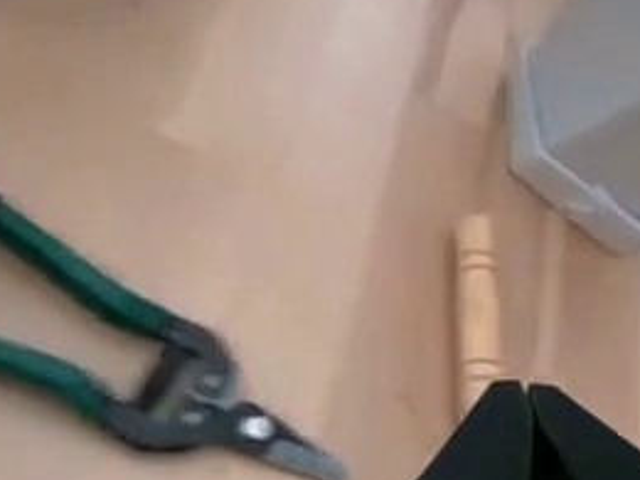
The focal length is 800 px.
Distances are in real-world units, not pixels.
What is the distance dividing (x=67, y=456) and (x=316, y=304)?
104 mm

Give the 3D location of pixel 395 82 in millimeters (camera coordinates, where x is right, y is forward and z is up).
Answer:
(38, 391, 76)

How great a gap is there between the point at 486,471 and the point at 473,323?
25.3 centimetres

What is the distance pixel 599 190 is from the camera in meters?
0.366

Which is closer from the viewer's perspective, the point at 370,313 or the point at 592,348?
the point at 370,313

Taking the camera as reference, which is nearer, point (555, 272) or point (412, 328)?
point (412, 328)

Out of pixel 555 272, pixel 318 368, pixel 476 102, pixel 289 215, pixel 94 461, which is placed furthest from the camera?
pixel 476 102

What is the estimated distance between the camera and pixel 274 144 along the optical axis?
0.348 meters

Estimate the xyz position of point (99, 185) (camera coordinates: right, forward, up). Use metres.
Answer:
(-0.078, 0.311, 0.019)

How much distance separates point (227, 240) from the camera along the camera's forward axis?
1.041ft

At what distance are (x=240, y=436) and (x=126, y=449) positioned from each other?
0.035 metres

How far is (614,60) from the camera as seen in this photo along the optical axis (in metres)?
0.328

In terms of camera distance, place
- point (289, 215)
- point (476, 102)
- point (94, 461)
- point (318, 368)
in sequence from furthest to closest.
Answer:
1. point (476, 102)
2. point (289, 215)
3. point (318, 368)
4. point (94, 461)

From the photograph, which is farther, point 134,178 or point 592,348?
point 592,348

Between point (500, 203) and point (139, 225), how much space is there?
0.167m

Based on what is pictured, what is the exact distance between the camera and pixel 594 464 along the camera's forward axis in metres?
0.074

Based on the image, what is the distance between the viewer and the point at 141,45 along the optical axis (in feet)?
1.150

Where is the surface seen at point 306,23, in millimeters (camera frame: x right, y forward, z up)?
(-4, 390, 102)

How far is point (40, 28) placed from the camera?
1.105ft

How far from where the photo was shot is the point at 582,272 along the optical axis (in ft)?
1.225

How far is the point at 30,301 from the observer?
11.05 inches

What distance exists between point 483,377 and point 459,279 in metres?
0.048

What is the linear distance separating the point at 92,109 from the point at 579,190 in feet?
0.703
